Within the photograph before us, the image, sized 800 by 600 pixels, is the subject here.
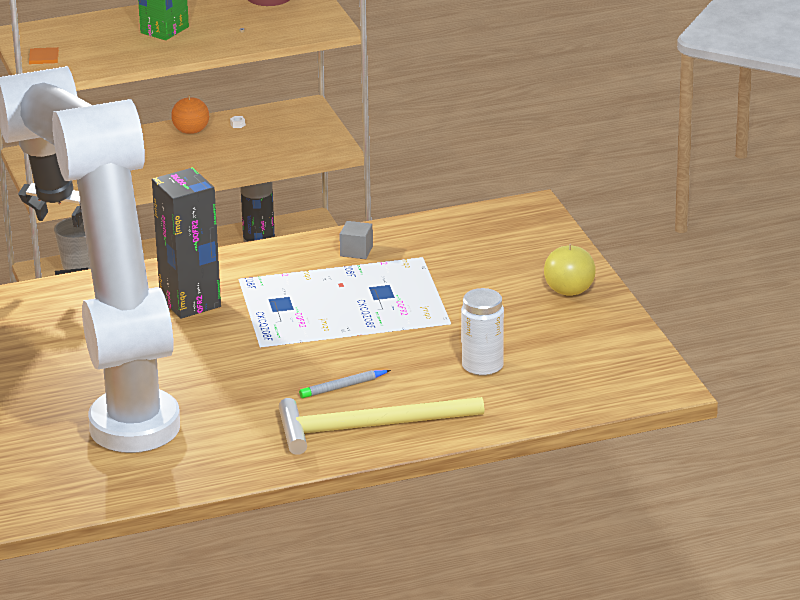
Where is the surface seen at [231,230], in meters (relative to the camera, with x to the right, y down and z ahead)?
(-0.340, -0.140, 5.866)

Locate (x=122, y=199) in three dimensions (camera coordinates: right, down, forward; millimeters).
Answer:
(-389, -141, 4071)

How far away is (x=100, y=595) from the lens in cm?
527.6

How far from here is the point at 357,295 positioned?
453.3cm

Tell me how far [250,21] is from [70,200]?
1127mm

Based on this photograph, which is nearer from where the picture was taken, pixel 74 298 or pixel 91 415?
pixel 91 415

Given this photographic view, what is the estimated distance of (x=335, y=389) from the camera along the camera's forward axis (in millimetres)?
4295

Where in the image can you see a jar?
(482, 332)

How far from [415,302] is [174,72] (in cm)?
104.1

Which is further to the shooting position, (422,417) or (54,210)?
(54,210)

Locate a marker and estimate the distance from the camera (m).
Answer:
(340, 383), 4.294 m

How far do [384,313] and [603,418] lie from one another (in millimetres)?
441

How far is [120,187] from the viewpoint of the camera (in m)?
4.069

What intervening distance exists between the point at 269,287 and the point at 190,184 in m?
0.244

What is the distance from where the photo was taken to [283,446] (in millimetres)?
4173

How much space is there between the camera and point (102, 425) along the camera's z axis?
416.4 cm

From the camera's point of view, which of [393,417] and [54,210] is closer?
[393,417]

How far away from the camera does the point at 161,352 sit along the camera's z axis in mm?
4114

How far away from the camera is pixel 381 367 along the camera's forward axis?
4.351 m
